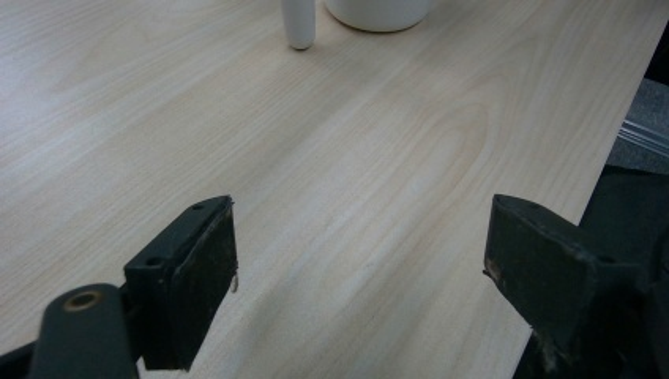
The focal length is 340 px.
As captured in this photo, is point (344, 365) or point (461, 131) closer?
point (344, 365)

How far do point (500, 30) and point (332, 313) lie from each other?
0.675 ft

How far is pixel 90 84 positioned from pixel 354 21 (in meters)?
0.153

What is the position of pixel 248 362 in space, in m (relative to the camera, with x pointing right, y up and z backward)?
(-0.028, -0.057, -0.112)

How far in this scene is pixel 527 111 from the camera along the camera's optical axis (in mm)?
179

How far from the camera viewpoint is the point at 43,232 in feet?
0.444

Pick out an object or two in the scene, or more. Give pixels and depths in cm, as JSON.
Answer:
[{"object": "holder", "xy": [300, 22], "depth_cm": 18.5}]

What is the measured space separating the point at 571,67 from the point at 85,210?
0.263 metres

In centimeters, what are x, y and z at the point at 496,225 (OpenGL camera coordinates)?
(4.2, -0.9, -8.9)

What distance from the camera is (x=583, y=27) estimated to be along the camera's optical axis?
223 millimetres

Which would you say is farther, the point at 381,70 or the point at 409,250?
the point at 381,70

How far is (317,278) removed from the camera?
0.420 ft

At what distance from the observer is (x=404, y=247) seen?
13.6 centimetres

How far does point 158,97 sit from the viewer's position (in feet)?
0.586

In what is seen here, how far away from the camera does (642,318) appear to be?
0.057m

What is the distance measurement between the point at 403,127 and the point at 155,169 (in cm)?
11.8

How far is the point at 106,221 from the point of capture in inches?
5.47

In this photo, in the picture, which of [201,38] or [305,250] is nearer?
[305,250]
